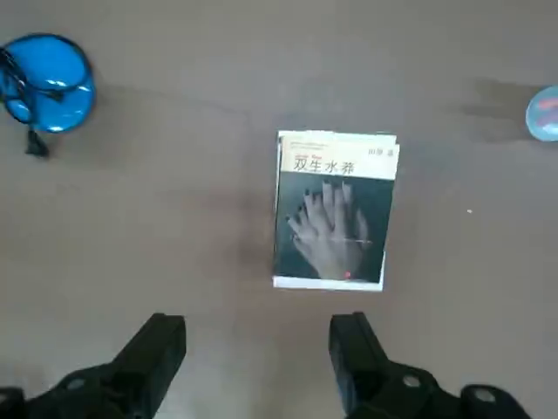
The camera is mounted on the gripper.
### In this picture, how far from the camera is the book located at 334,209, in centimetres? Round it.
49 centimetres

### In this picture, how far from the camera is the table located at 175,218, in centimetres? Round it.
55 centimetres

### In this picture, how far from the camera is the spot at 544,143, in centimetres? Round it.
53 centimetres

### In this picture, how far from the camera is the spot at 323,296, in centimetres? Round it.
58 centimetres

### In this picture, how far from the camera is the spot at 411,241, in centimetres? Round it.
56 centimetres

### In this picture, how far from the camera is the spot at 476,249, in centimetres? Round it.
56 centimetres

